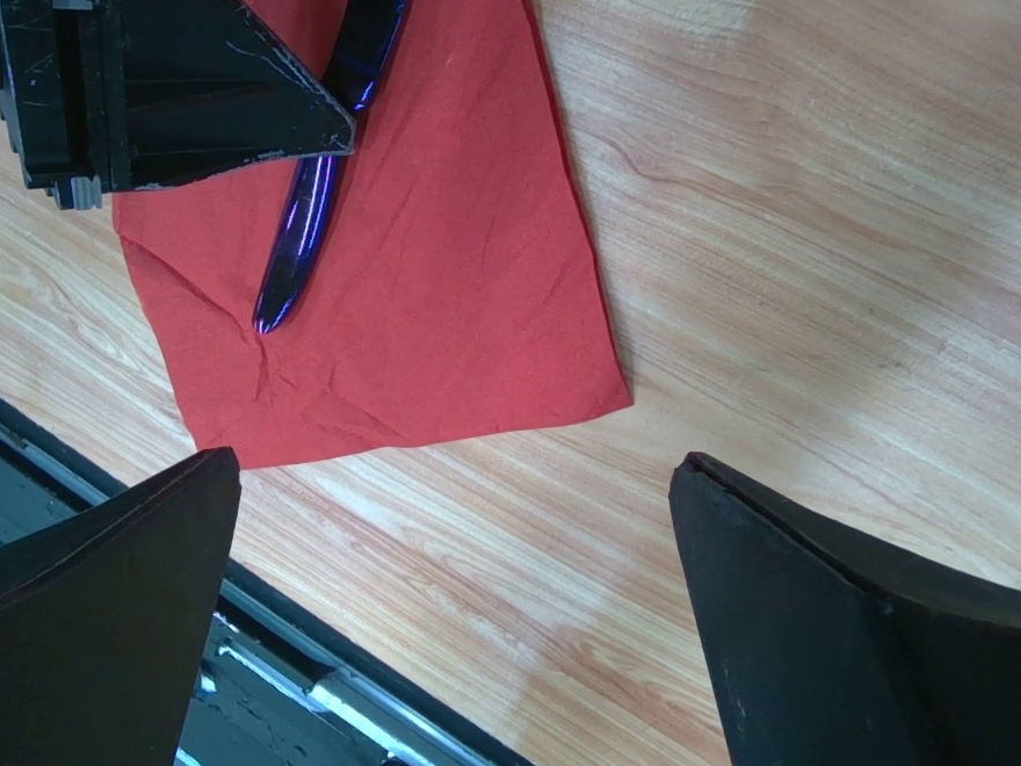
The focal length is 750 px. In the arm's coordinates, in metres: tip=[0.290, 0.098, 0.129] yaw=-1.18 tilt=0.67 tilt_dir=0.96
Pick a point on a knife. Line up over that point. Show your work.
Knife: at (347, 74)
Where the gripper would land: (591, 329)
Gap right in the image ≈ -0.084 m
Gap up in the image ≈ 0.081 m
Image right, in the arm's axes = (cos(yaw), sin(yaw)) = (cos(-1.18), sin(-1.18)) = (0.381, -0.925)
Image up, in the arm's axes = (-sin(yaw), cos(yaw)) = (0.925, 0.381)
Move = gap right · image right + gap up · image up = -0.084 · (0.381, -0.925) + 0.081 · (0.925, 0.381) = (0.043, 0.109) m
Goal = tip + move = (0.290, 0.098) + (0.043, 0.109) = (0.333, 0.207) m
Distance to move = √(0.043² + 0.109²) = 0.117 m
Lined up to begin with (within 0.02 m)? 0.117 ≥ 0.02, so no
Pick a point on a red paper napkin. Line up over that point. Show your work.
Red paper napkin: at (440, 345)
Where the gripper would land: (591, 329)
Gap right in the image ≈ -0.056 m
Gap up in the image ≈ -0.012 m
Image right, in the arm's axes = (cos(yaw), sin(yaw)) = (cos(-1.18), sin(-1.18)) = (0.381, -0.925)
Image up, in the arm's axes = (-sin(yaw), cos(yaw)) = (0.925, 0.381)
Move = gap right · image right + gap up · image up = -0.056 · (0.381, -0.925) + (-0.012) · (0.925, 0.381) = (-0.032, 0.047) m
Goal = tip + move = (0.290, 0.098) + (-0.032, 0.047) = (0.258, 0.145) m
Distance to move = √((-0.032)² + 0.047²) = 0.057 m
Lined up to begin with (within 0.02 m)? 0.057 ≥ 0.02, so no
